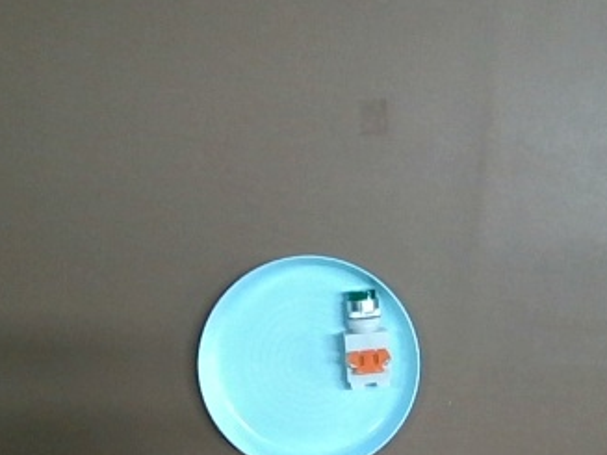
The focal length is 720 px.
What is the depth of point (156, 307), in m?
0.605
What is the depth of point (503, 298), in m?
0.617
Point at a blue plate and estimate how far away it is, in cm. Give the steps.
Location: (279, 398)
Endpoints: (199, 364), (418, 364)
Apparent size = 418 - 199 = 219 px
Physical size ≈ 18.3 cm
Distance = focal length * physical size / apparent size = 720 * 18.3 / 219 = 60.2 cm
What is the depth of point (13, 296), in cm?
59.9
